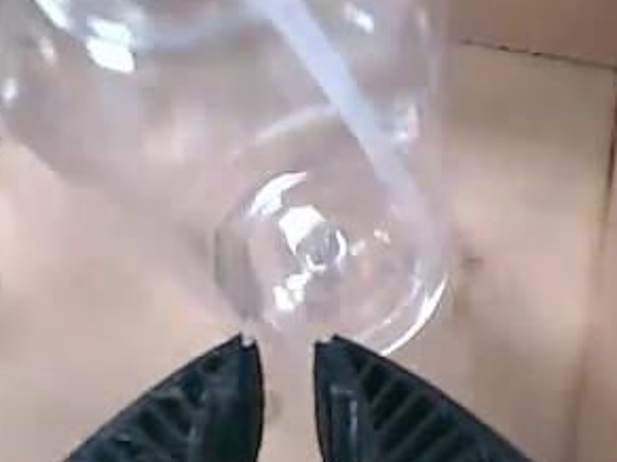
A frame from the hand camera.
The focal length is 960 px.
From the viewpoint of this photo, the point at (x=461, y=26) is 16.2 centimeters away.
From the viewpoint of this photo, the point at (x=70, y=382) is 15.9 centimeters away.
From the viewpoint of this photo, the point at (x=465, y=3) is 15.6 centimeters away.
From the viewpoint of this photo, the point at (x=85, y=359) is 16.0 centimeters away.
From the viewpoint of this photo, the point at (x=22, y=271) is 16.7 centimeters away.
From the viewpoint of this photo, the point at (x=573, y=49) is 15.9 centimeters away.
